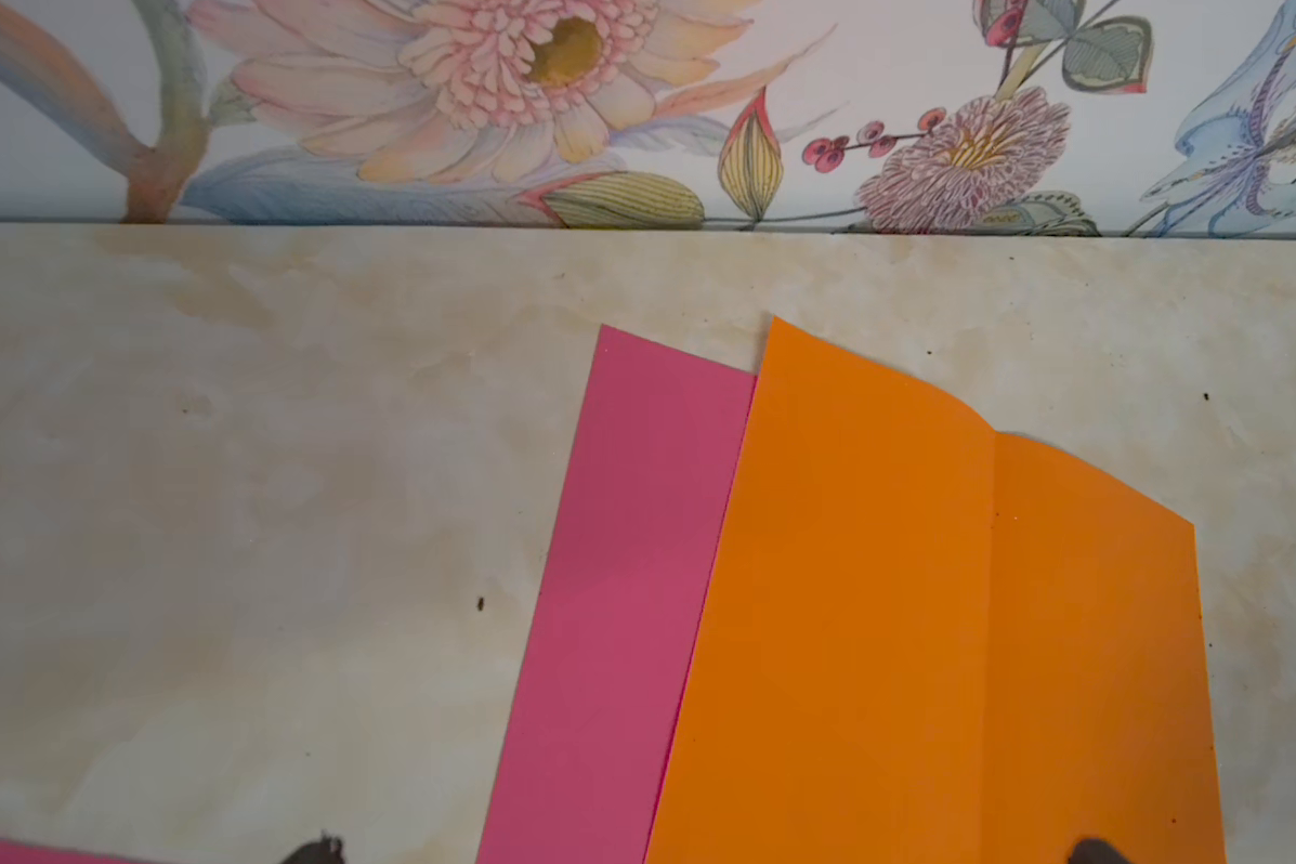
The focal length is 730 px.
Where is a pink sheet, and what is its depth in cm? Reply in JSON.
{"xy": [664, 411], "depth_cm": 24.3}
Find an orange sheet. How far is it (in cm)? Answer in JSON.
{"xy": [945, 704], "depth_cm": 24.0}
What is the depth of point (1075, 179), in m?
0.335
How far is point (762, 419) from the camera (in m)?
0.254
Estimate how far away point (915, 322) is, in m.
0.301
